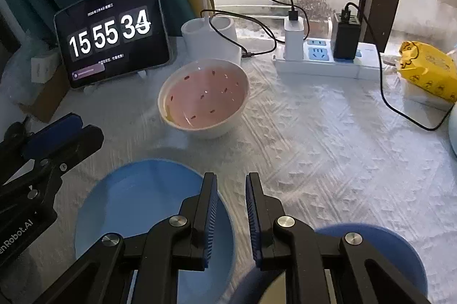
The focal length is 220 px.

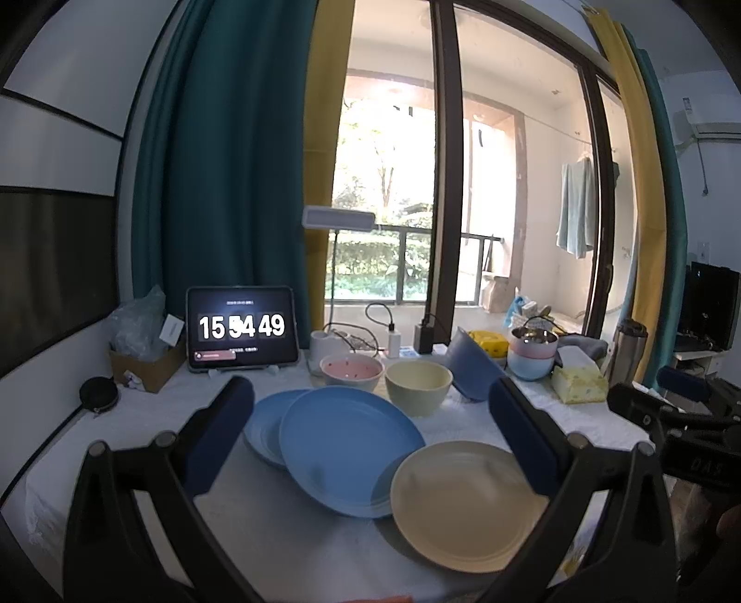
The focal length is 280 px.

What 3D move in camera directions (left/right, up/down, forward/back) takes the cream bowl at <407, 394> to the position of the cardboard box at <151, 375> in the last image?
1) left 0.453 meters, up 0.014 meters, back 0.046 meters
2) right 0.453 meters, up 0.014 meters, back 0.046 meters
1
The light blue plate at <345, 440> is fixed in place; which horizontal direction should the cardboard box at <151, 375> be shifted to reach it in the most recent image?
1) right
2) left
1
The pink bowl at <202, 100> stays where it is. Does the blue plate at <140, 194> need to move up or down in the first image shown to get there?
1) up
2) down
1
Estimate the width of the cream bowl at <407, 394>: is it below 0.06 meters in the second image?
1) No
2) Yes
1
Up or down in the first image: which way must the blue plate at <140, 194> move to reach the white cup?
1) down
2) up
2
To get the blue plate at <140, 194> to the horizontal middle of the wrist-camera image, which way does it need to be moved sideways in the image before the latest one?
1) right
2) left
1
